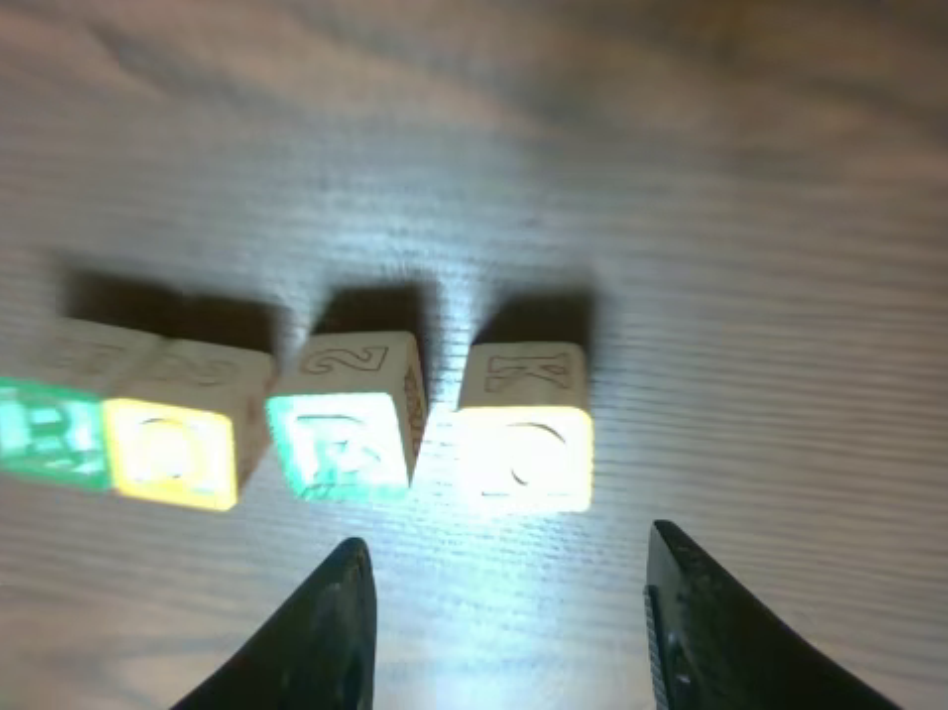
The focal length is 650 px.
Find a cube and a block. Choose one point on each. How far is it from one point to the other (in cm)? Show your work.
Cube: at (524, 419), depth: about 14.3 cm
Block: at (348, 401), depth: about 14.4 cm
Offset across the image: about 4.0 cm
Depth offset = 14.4 - 14.3 = 0.1 cm
Distance = sqrt(offset across the image^2 + depth offset^2) = sqrt(4.0^2 + 0.1^2) = 4.0 cm
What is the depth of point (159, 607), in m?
0.23
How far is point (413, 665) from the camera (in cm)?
23.4
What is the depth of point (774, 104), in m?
0.14
